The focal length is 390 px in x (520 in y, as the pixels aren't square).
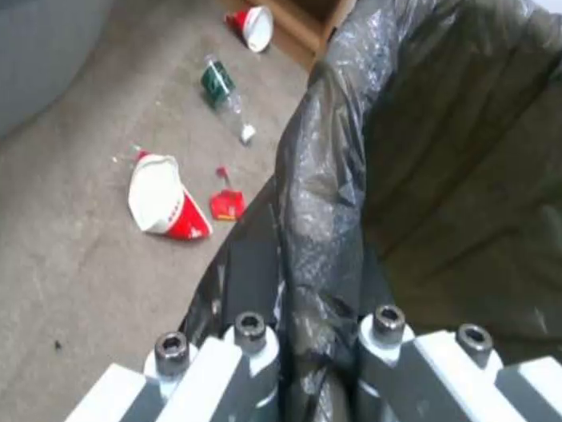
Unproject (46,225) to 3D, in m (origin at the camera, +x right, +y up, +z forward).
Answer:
(-0.319, -0.015, 0.499)

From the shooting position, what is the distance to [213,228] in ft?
2.197

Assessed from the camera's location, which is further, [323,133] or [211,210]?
[211,210]

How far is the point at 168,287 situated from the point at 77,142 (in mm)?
239

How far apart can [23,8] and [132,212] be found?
0.823 ft

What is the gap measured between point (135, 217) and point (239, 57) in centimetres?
56.3

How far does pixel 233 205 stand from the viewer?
72.2 cm

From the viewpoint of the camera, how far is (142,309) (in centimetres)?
51.9

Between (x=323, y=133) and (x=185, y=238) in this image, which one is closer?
(x=323, y=133)

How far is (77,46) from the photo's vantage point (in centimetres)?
61.8

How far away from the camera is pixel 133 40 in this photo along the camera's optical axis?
0.832 m

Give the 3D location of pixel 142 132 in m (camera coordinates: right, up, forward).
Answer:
(-0.256, 0.109, 0.700)

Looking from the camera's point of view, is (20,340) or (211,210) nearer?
(20,340)

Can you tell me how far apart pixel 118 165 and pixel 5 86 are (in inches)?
7.18

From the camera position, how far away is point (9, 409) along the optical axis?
0.370 m

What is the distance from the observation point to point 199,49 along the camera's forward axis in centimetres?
95.6

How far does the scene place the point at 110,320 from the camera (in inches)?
19.00
